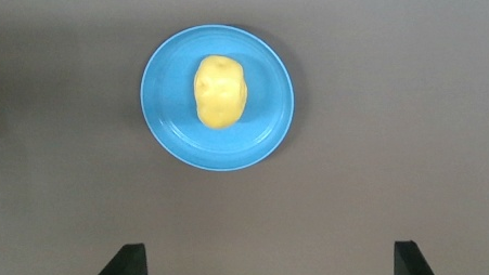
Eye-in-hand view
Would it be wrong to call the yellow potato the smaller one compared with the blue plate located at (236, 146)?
no

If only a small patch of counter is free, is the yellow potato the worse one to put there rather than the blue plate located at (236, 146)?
no

